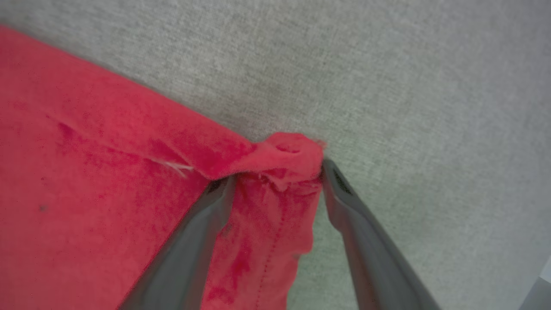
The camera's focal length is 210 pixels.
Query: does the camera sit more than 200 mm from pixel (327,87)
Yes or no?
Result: No.
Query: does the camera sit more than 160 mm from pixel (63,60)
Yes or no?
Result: No.
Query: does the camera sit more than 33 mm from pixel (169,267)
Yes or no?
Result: Yes.
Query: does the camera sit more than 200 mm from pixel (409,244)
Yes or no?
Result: No.
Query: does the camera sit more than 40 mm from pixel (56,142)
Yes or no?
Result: Yes.
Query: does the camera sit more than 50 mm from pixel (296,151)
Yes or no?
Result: Yes.
